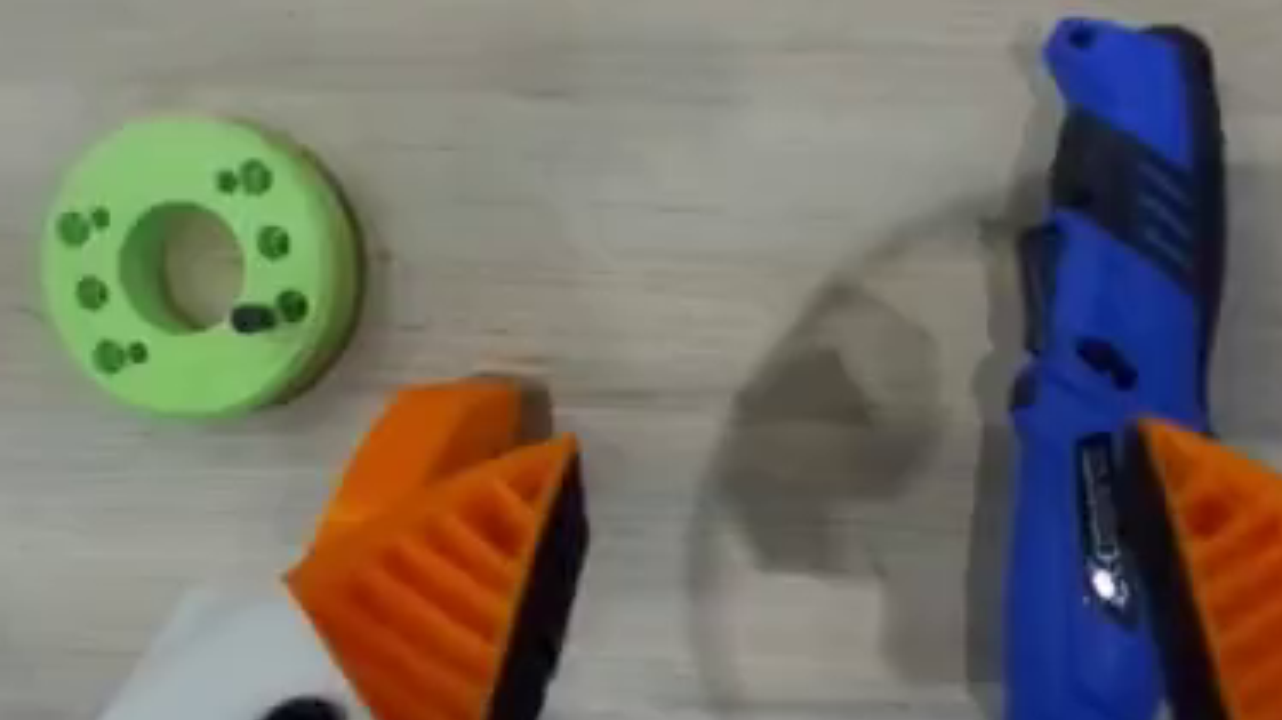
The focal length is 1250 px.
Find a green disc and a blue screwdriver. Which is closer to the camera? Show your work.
Green disc: at (179, 166), depth: about 36.2 cm
Blue screwdriver: at (1126, 248), depth: about 32.6 cm
Comparison: 32.6 < 36.2
Closer to the camera: blue screwdriver
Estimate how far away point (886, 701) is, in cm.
37.7
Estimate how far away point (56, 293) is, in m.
0.37
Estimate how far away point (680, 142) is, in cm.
37.1
